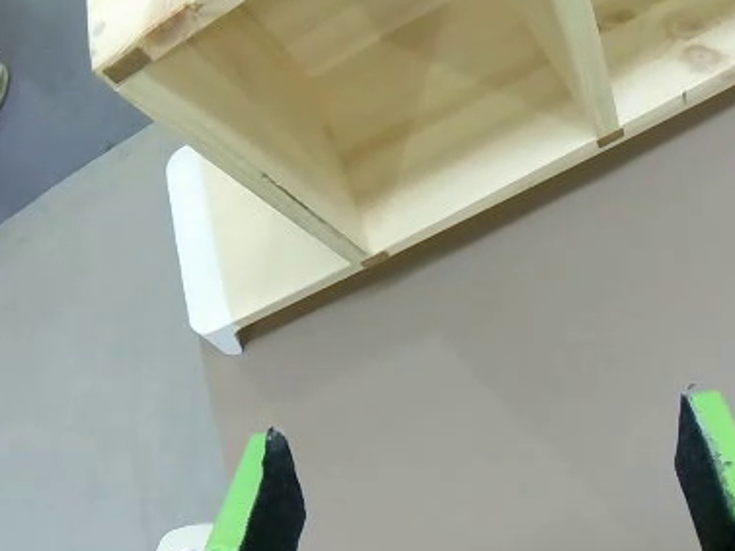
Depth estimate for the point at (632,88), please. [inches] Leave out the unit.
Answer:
18
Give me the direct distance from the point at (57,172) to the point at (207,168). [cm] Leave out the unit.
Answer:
176
